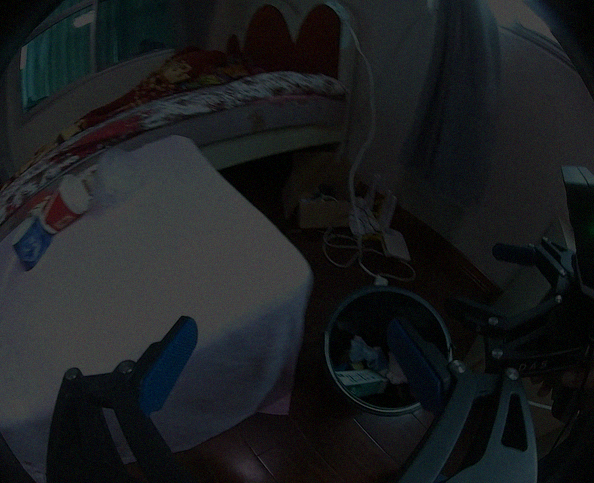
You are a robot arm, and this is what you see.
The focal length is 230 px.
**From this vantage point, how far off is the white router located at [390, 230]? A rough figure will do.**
82cm.

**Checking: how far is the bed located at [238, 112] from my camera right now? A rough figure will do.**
It's roughly 59cm from the lens.

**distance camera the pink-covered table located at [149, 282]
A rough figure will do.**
Maybe 16cm.

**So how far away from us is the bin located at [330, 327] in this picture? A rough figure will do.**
It's roughly 35cm from the lens.

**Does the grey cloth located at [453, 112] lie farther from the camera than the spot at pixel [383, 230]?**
Nope.

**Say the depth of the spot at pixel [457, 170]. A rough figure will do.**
46cm, roughly.

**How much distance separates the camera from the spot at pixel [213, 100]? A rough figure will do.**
Maybe 54cm.

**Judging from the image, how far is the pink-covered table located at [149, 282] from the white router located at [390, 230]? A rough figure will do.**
roughly 84cm

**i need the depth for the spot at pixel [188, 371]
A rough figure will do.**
Close to 15cm.

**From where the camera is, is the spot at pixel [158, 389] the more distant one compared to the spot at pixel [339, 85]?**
Nope.

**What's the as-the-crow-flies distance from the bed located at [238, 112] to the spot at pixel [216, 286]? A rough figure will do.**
The distance is about 64cm.

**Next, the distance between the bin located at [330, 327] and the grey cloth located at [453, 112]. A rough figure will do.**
~62cm

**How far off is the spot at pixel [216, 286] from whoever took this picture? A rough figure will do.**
Approximately 16cm.

